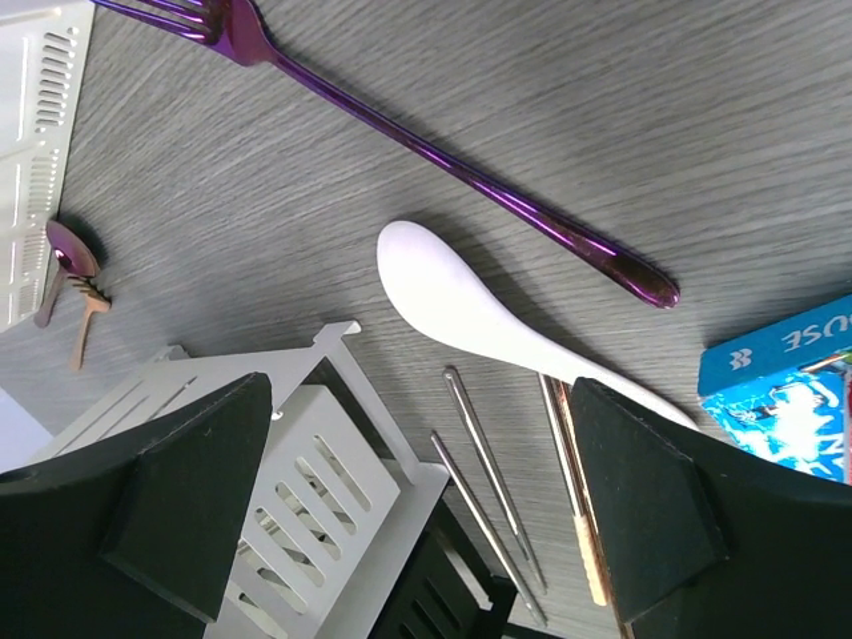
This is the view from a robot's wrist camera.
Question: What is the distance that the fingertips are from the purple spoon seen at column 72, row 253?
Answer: 27.1 centimetres

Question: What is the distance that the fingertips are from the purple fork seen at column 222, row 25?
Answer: 13.4 centimetres

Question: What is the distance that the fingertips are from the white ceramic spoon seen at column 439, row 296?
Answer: 4.4 centimetres

